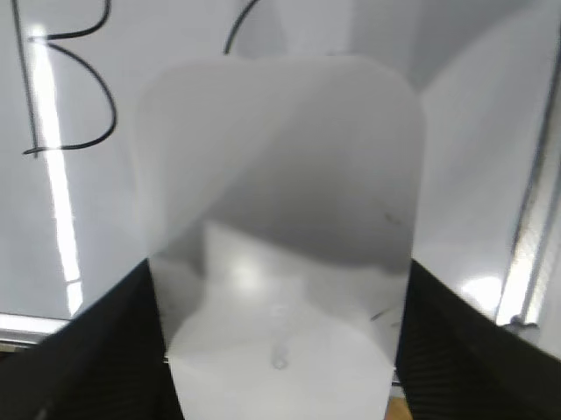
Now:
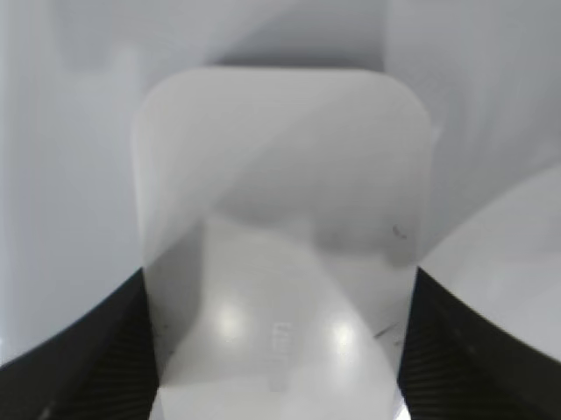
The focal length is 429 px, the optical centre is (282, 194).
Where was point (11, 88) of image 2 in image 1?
out of view
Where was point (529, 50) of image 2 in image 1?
out of view
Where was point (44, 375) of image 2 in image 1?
on the gripper
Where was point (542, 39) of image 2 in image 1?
out of view
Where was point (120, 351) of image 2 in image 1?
on the gripper
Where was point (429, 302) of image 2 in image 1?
on the gripper
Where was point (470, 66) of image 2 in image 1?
out of view
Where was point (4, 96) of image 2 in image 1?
out of view
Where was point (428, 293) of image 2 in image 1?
on the gripper
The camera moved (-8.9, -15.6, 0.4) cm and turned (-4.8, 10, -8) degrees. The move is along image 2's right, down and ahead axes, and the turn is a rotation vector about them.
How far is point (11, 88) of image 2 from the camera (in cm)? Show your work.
In image 1: out of view, so can't triangulate
Depth by eye ≈ 10.2 cm
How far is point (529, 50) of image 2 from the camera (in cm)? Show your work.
In image 1: out of view, so can't triangulate
Depth by eye ≈ 10.0 cm
